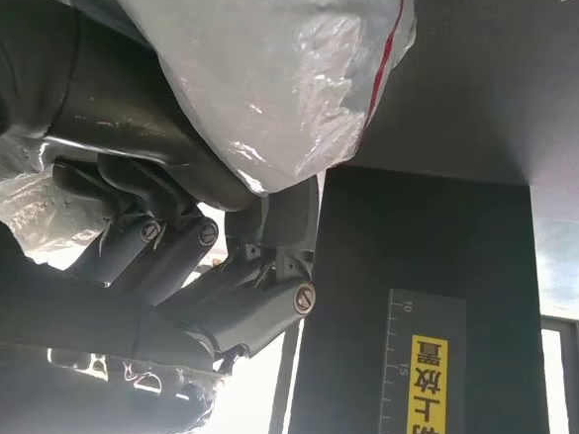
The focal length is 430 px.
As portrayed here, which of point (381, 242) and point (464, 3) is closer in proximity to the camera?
point (464, 3)

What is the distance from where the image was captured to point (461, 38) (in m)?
0.214

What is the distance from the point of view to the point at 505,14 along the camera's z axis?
198mm

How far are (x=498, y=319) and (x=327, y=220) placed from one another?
0.131 m

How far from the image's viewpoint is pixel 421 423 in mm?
257

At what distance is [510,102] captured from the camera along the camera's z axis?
0.250 metres

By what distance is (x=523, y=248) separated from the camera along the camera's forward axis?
0.993 feet

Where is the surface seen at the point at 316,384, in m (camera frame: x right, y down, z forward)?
(0.017, 0.106, 0.270)

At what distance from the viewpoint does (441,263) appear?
29.9 cm

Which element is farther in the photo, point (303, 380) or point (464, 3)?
point (303, 380)

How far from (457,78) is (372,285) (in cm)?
14.1

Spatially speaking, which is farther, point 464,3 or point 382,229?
point 382,229

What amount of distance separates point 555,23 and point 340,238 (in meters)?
0.176

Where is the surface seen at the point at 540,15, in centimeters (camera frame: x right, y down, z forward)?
(11.5, -9.2, 19.7)

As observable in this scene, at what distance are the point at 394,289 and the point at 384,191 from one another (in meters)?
0.075

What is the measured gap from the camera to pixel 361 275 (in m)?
0.299

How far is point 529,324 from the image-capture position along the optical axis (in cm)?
28.1

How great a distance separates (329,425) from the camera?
0.850 feet

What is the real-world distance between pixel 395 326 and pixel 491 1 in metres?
0.193

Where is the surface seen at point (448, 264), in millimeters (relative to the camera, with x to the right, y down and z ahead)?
(110, 33, 298)

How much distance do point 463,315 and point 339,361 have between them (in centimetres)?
8.7
